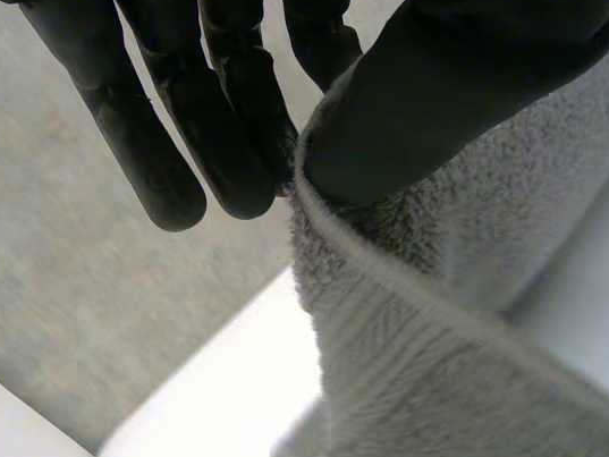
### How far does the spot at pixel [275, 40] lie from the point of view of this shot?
That's 72.8 cm.

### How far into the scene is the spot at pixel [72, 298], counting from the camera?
Close to 67.0 cm.

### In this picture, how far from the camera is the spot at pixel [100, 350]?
The camera is 69.3 cm from the spot at pixel [100, 350].

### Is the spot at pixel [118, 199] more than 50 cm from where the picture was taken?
Yes.

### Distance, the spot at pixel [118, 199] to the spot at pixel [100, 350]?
They're about 24.2 cm apart.

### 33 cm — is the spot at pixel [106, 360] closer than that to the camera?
No.

